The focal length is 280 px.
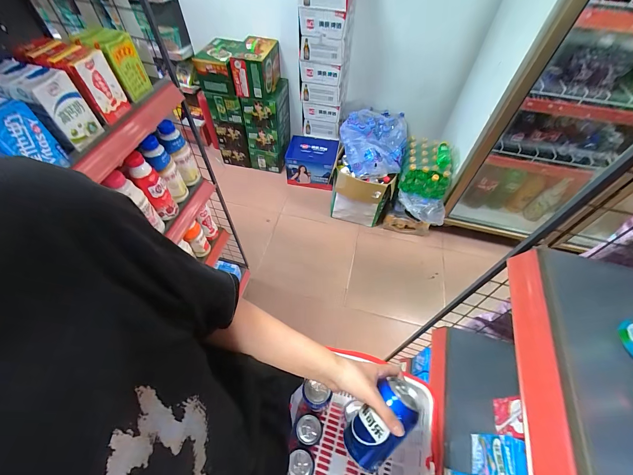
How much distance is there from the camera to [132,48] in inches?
21.03

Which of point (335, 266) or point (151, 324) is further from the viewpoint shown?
point (335, 266)

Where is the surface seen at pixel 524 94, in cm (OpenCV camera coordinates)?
(77.1, -53.1, 103.0)

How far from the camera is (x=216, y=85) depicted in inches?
59.64

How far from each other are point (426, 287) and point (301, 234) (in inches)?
31.95

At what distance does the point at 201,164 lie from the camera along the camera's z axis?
2.793 feet

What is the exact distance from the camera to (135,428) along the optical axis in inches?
7.05

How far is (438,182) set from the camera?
1414 mm

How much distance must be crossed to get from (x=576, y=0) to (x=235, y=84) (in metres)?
1.36

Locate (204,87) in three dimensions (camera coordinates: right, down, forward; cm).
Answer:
(-62.7, -84.2, 155.4)

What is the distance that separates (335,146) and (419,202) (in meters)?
0.68

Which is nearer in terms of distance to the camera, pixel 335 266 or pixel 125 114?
pixel 125 114

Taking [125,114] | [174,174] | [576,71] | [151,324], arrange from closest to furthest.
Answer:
[151,324]
[125,114]
[174,174]
[576,71]

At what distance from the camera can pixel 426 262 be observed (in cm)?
163.1

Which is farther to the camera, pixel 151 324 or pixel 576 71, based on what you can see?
pixel 576 71

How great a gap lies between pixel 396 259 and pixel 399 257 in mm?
23

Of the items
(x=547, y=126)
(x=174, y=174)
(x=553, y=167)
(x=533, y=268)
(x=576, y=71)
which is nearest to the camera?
(x=533, y=268)

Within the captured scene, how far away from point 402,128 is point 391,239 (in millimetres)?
640

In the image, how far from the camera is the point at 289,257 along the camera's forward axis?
5.754ft

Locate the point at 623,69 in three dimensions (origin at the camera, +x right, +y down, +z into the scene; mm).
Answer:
(1135, -622, 1025)

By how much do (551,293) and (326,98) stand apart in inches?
63.95

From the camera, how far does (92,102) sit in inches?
19.02

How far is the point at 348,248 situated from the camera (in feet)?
5.75
